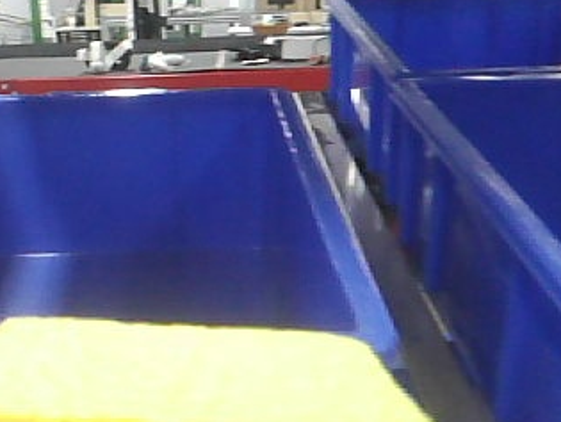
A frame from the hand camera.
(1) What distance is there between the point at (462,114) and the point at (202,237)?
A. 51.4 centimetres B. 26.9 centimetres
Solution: B
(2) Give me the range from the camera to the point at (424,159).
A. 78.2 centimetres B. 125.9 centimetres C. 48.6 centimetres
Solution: A
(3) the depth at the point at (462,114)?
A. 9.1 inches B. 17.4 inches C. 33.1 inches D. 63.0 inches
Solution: C
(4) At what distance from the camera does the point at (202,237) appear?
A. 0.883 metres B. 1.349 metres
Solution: A
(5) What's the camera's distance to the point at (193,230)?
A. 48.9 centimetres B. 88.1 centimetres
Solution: B
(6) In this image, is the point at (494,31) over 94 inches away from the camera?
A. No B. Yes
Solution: A
